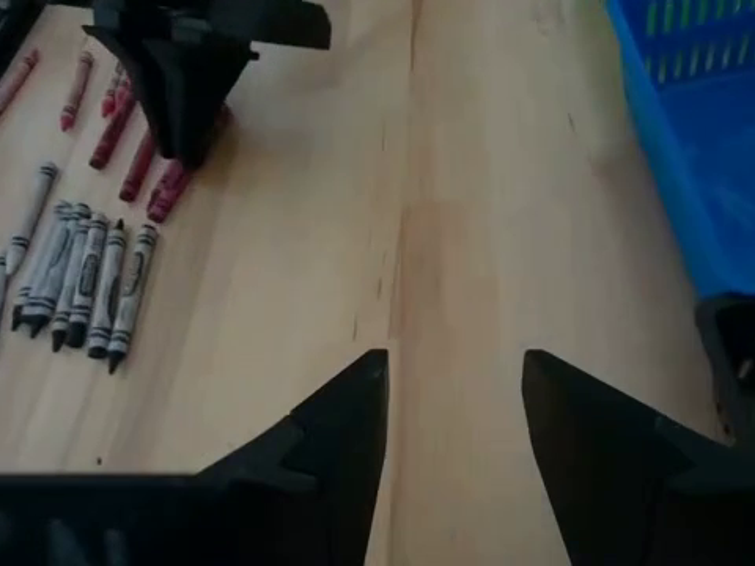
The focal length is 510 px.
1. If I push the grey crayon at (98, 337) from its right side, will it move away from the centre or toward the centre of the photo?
Away from the centre.
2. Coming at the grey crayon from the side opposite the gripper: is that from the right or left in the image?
Left.
